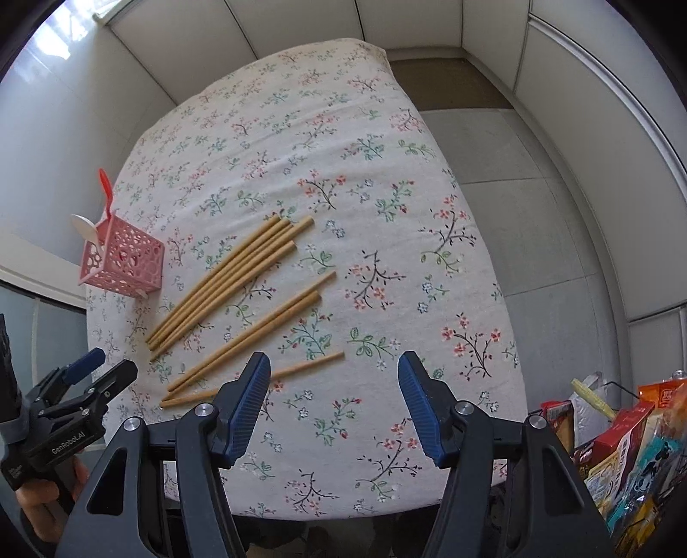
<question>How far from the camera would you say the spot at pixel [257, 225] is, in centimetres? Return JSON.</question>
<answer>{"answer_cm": 28.1}</answer>
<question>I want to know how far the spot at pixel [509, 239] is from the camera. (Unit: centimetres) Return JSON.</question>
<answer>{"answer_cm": 52.2}</answer>
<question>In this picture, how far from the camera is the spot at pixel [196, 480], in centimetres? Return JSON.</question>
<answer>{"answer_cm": 4.5}</answer>
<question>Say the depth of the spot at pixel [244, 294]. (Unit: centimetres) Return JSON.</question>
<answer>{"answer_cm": 26.4}</answer>
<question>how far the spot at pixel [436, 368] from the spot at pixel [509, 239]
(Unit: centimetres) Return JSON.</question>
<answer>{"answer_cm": 49.2}</answer>
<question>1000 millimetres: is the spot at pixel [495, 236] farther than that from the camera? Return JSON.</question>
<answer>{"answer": false}</answer>
